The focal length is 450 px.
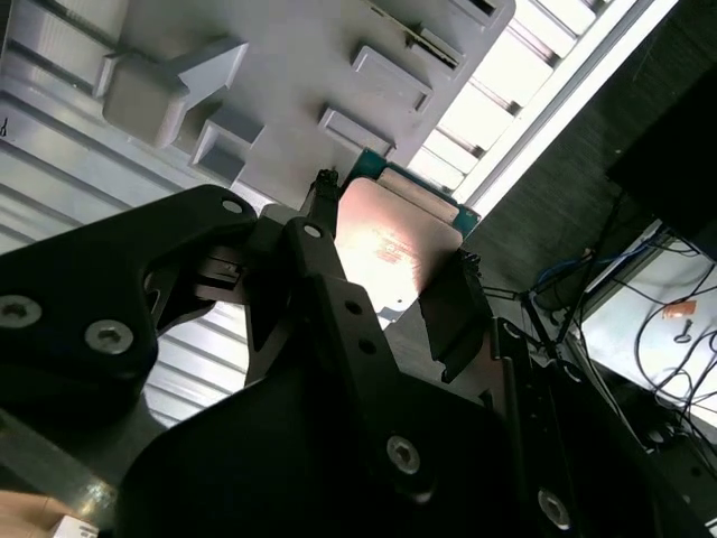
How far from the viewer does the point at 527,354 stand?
10.8 centimetres

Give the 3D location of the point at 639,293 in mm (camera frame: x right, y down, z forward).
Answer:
(819, 76, 1277)

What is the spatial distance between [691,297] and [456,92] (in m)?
1.343

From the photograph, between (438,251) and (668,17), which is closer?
(438,251)

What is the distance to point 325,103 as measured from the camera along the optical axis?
0.319 meters

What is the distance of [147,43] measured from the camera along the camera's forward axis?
30.0cm

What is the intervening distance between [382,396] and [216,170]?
27.9 centimetres

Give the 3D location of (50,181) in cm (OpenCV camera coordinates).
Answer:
(-25.2, -7.1, 36.3)

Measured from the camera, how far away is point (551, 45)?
0.993 ft

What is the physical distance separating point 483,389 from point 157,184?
0.341 metres

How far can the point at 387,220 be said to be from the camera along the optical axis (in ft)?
0.465

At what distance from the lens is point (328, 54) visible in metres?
0.301

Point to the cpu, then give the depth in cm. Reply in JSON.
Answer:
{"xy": [394, 241], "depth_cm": 14.5}

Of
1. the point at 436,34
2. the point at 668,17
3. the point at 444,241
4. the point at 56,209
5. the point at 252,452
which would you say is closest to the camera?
the point at 252,452

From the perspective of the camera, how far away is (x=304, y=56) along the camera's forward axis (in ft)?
0.993

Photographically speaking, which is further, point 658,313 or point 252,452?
point 658,313

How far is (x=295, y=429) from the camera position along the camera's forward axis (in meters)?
0.067

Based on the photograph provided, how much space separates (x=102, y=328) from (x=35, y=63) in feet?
1.157
